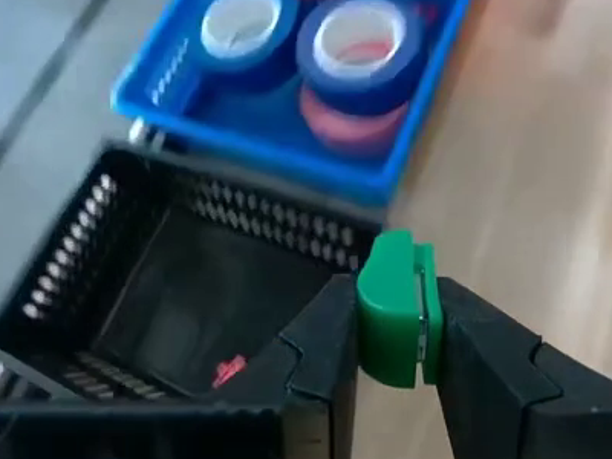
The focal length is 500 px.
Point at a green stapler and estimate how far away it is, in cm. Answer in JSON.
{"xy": [390, 308], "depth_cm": 8.9}
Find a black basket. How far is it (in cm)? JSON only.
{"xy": [147, 288], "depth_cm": 26.5}
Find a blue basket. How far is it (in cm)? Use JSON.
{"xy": [187, 74], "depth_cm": 27.5}
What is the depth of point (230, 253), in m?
0.263
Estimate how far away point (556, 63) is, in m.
0.268
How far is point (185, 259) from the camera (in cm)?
26.7
